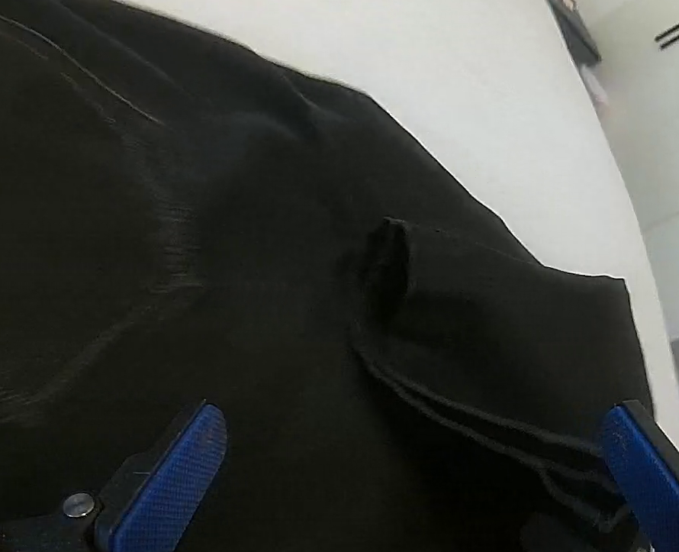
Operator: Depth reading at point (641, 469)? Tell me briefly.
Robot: About 79 millimetres.
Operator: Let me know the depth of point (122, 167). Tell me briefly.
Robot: It's 153 millimetres away.
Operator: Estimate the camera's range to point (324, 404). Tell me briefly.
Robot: Maybe 170 millimetres.
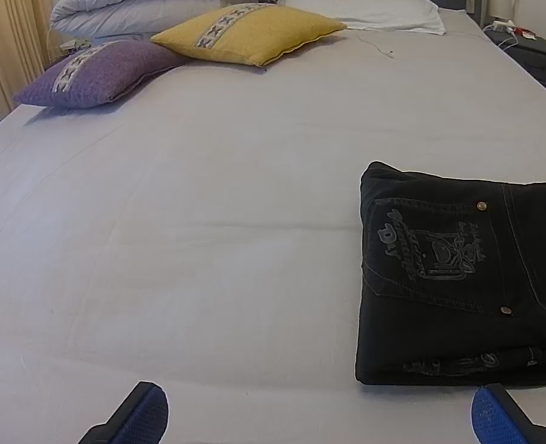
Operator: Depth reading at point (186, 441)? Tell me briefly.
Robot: About 242 millimetres.
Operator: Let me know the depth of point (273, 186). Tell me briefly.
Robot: It's 476 millimetres away.
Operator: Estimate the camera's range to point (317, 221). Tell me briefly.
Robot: Maybe 416 millimetres.
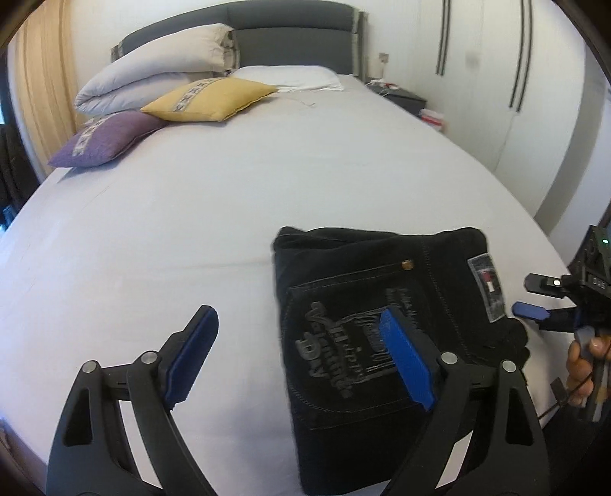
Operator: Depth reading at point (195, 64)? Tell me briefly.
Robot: About 833 millimetres.
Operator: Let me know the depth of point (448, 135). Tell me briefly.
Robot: It's 1348 millimetres away.
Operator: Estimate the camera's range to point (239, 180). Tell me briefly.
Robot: Maybe 492 millimetres.
